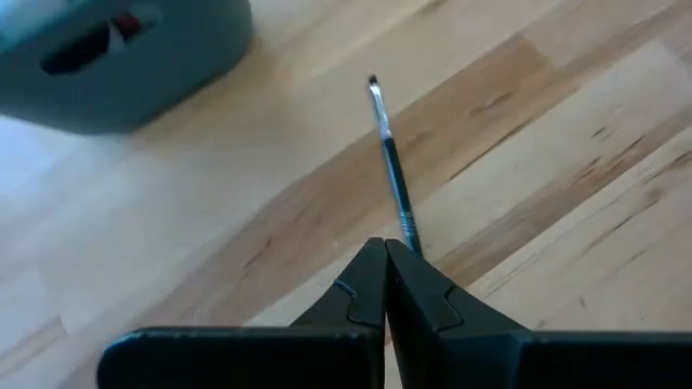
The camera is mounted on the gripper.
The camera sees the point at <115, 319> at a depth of 17 cm.
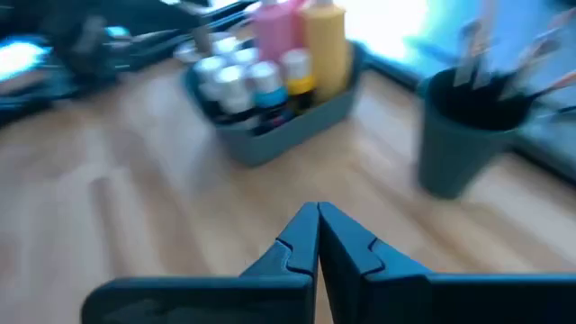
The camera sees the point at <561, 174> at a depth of 28 cm.
